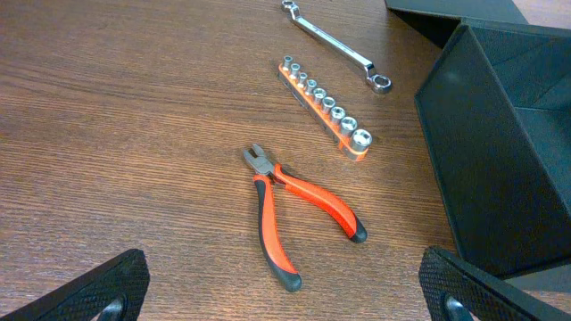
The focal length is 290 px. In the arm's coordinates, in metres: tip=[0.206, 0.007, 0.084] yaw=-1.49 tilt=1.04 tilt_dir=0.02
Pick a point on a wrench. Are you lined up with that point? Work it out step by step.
Wrench: pixel (334, 45)
Going straight down, the gripper lands at: (266, 303)
Offset right in the image ~ 0.059 m
Offset up in the image ~ 0.250 m
Image right, in the arm's axes = (cos(yaw), sin(yaw)) = (cos(-1.49), sin(-1.49)) = (0.081, -0.997)
Image up, in the arm's axes = (-sin(yaw), cos(yaw)) = (0.997, 0.081)
Move = offset right * image right + offset up * image up = 0.059 * (0.081, -0.997) + 0.250 * (0.997, 0.081) = (0.254, -0.039) m
New position = tip + move = (0.206, 0.007) + (0.254, -0.039) = (0.460, -0.032) m
Length of the move = sqrt(0.254**2 + (-0.039)**2) = 0.257 m
Lined up (within 0.02 m)? 0.257 >= 0.02, so no
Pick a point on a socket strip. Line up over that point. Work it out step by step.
Socket strip: pixel (326, 116)
Going straight down, the gripper lands at: (266, 303)
Offset right in the image ~ 0.043 m
Offset up in the image ~ 0.145 m
Image right, in the arm's axes = (cos(yaw), sin(yaw)) = (cos(-1.49), sin(-1.49)) = (0.081, -0.997)
Image up, in the arm's axes = (-sin(yaw), cos(yaw)) = (0.997, 0.081)
Move = offset right * image right + offset up * image up = 0.043 * (0.081, -0.997) + 0.145 * (0.997, 0.081) = (0.148, -0.031) m
New position = tip + move = (0.206, 0.007) + (0.148, -0.031) = (0.354, -0.024) m
Length of the move = sqrt(0.148**2 + (-0.031)**2) = 0.151 m
Lined up before moving (within 0.02 m)? 0.151 >= 0.02, so no
